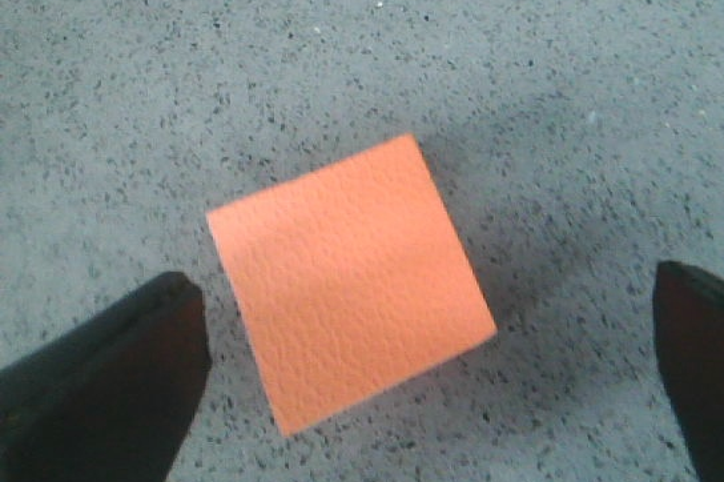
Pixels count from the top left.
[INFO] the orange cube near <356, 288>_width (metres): 0.058
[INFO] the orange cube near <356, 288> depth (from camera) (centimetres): 16.8
